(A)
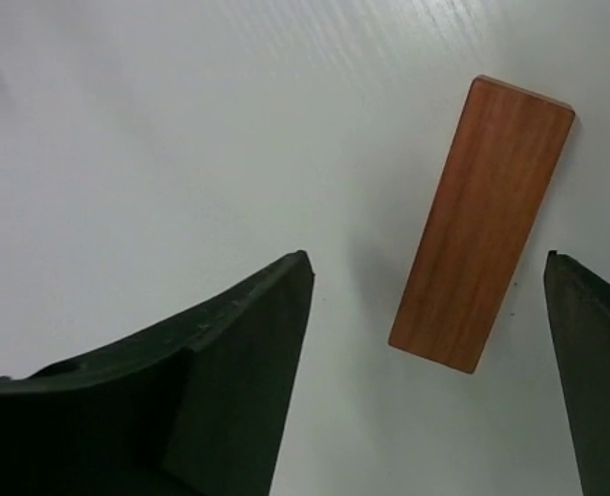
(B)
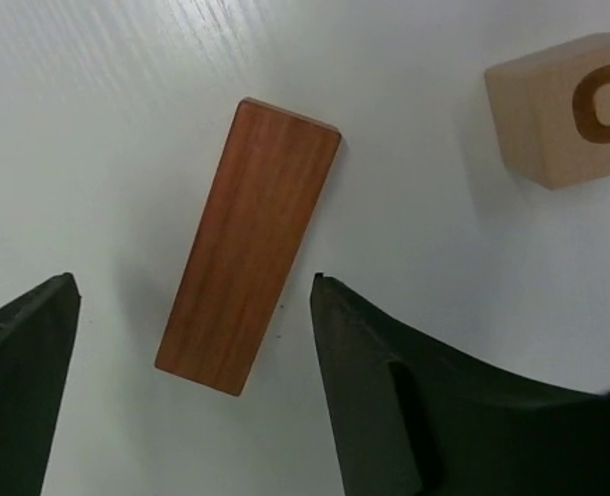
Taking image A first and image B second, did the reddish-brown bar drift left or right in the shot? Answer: left
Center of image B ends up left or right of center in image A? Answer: right
